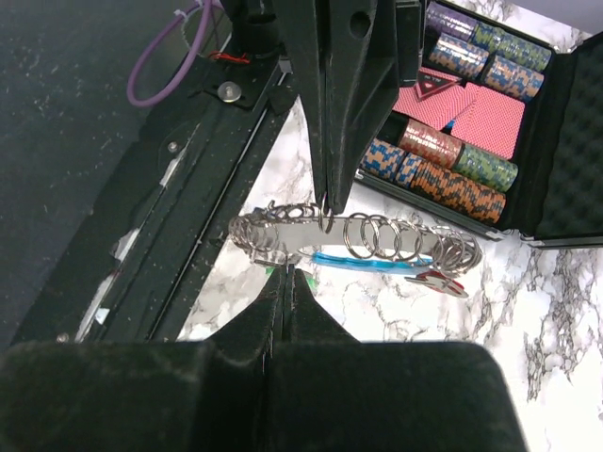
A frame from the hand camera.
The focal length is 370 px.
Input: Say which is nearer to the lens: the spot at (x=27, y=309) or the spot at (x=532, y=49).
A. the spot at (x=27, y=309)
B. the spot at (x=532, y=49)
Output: A
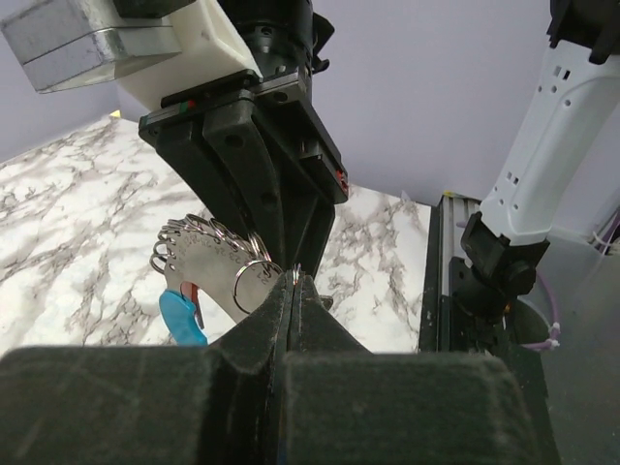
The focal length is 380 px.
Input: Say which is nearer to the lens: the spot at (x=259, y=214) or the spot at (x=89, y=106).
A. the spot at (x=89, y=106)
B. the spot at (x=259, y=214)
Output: B
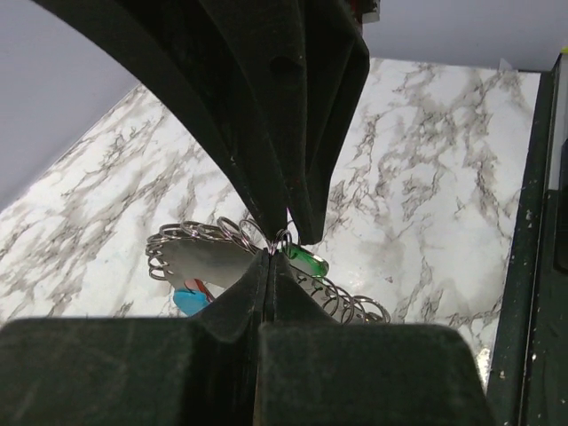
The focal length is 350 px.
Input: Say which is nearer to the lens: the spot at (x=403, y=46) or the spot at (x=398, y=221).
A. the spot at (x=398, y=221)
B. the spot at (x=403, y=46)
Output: A
